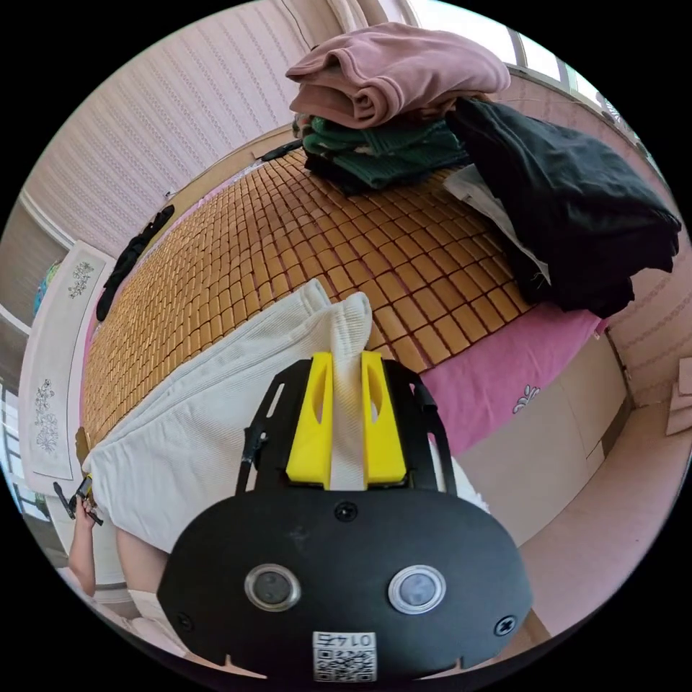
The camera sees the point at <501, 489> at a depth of 0.13 m.
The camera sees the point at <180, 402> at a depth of 0.20 m.
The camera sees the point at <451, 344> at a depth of 0.17 m.
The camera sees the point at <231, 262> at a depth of 0.28 m.
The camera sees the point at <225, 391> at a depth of 0.19 m.
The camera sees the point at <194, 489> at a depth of 0.17 m.
